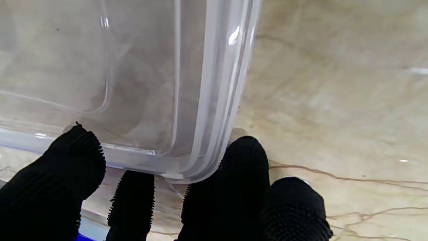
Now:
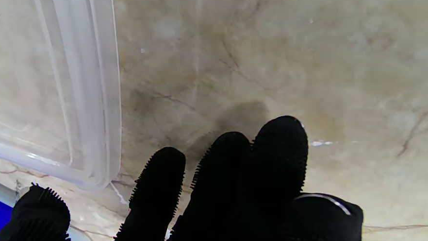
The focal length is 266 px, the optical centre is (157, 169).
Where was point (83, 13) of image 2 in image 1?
out of view
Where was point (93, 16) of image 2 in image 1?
out of view
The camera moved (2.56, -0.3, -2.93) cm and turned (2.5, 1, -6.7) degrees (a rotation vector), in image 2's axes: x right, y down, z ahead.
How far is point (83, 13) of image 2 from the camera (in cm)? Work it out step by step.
Match in image 1: out of view, so can't triangulate
Depth by eye ≈ 9.8 cm
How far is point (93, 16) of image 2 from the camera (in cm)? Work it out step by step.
Match in image 1: out of view, so can't triangulate
Depth by eye ≈ 9.8 cm
